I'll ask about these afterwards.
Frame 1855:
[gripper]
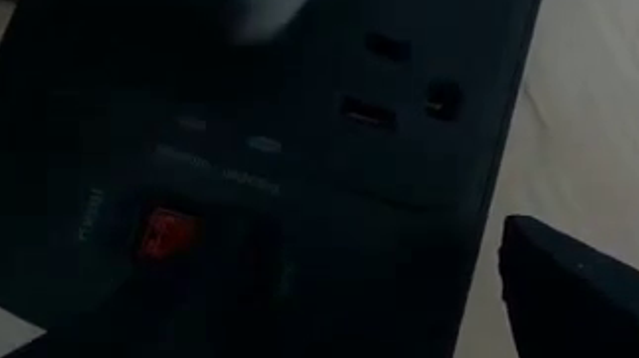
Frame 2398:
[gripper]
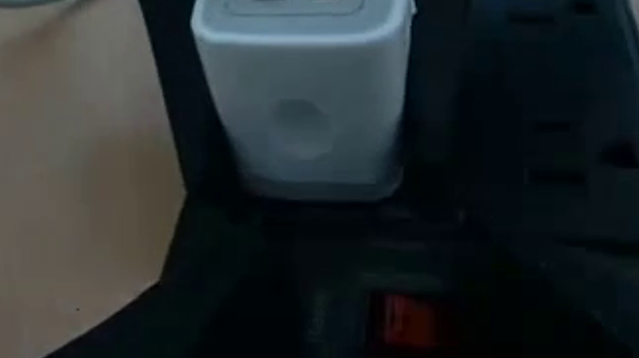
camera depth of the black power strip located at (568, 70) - 12.9 centimeters
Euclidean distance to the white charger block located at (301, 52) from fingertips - 3.9 centimeters
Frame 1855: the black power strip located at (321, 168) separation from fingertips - 1.8 centimeters
